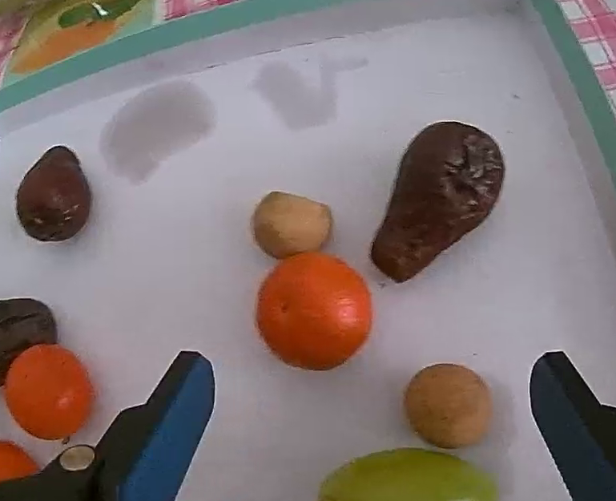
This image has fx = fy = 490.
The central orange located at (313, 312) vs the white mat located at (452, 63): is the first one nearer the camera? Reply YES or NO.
YES
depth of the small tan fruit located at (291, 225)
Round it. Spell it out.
Six inches
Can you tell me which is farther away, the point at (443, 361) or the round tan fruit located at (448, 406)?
The point at (443, 361)
